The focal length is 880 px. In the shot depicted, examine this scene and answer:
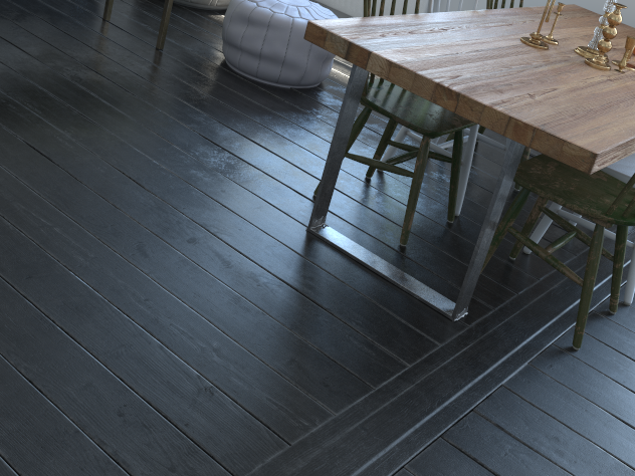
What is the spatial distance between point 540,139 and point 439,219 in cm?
109

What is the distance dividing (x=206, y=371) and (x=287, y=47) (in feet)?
7.47

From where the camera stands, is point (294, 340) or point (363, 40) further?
point (363, 40)

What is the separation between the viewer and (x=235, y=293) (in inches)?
104

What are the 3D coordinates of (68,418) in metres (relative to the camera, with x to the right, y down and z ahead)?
(-0.55, 0.39, 2.05)

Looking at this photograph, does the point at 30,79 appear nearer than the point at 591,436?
No

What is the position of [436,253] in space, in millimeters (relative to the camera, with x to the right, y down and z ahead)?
(424, 53, 3172)

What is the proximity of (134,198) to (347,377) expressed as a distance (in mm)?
1015

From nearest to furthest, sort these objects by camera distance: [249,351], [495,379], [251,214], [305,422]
[305,422], [249,351], [495,379], [251,214]

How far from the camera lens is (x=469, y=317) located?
2840mm

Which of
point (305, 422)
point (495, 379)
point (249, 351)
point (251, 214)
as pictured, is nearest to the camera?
point (305, 422)

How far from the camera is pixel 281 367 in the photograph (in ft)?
7.83

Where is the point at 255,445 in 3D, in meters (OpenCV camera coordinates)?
(-0.14, 0.46, 2.11)

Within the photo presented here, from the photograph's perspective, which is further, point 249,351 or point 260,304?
point 260,304

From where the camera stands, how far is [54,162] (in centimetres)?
306

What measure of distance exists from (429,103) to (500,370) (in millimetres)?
1059

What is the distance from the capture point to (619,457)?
2.41 metres

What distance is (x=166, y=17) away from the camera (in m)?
4.30

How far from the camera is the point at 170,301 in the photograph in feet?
8.26

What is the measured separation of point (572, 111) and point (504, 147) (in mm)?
1158

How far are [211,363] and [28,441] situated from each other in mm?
511

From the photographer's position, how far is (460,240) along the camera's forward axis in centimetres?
331

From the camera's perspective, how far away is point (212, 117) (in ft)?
12.4
